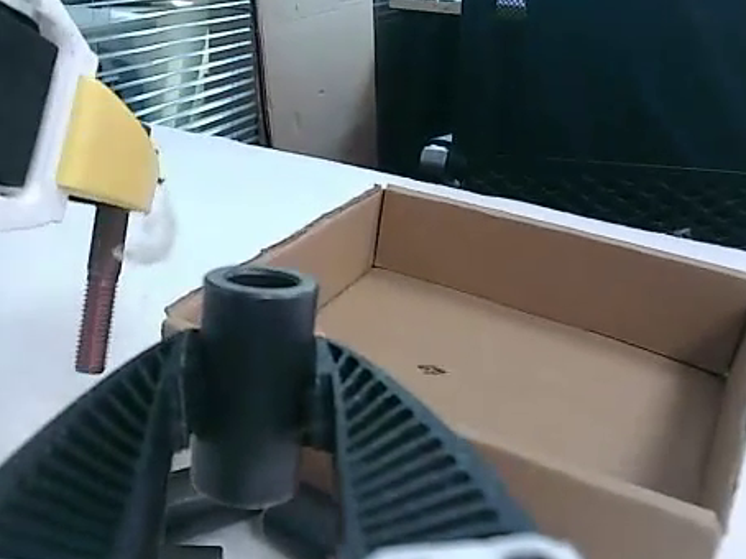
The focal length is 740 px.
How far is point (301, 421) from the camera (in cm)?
12.7
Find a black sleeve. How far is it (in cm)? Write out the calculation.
Position in the image: (253, 390)
Opposite edges: (247, 510), (251, 265)
Span in pixels = √((251 - 247)² + (510 - 265)²) = 245 px
True span ≈ 4.2 cm
Depth = focal length × true span / span in pixels = 740 × 4.2 / 245 = 12.7 cm
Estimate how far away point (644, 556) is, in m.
0.168
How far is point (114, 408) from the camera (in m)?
0.108
